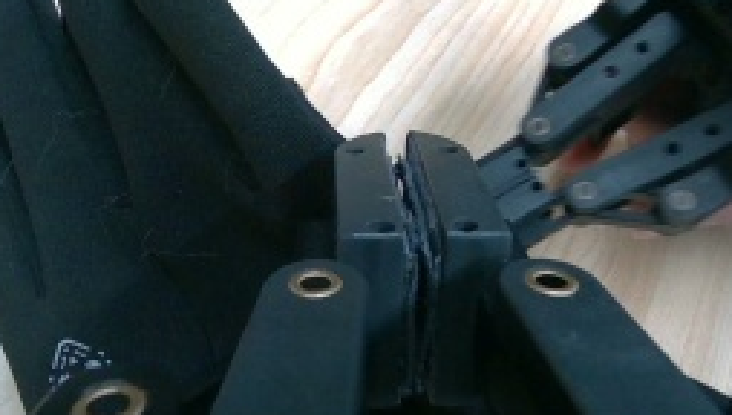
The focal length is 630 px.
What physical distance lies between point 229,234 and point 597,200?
95mm

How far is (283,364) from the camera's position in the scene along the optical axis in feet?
0.21

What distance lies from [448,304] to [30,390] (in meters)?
0.10

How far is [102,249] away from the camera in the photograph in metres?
0.16

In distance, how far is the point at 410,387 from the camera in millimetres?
90

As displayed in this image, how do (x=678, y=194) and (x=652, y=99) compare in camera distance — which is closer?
(x=678, y=194)

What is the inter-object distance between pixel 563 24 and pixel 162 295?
23.1 cm

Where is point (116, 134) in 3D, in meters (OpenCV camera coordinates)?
(-0.069, -0.020, 0.173)

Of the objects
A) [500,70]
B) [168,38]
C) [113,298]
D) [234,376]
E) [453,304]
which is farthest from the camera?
[500,70]

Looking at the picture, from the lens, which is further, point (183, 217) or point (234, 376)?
point (183, 217)

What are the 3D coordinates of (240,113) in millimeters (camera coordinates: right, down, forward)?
(-33, -25, 163)

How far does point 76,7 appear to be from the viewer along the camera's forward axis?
0.18 metres

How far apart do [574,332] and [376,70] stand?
178 mm

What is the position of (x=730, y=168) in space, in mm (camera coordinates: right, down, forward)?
(86, -9, 148)

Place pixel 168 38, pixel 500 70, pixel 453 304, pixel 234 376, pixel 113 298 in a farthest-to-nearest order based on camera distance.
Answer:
pixel 500 70 > pixel 168 38 > pixel 113 298 > pixel 453 304 > pixel 234 376

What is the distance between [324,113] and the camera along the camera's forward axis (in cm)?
21.2

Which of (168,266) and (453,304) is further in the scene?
(168,266)

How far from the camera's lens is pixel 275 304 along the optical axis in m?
0.07

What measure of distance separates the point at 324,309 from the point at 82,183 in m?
0.12

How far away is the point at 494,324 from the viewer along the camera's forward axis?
0.256ft

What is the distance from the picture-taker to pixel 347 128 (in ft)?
0.70

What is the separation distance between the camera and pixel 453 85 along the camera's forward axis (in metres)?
0.25

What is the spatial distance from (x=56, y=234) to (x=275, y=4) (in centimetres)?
11.9
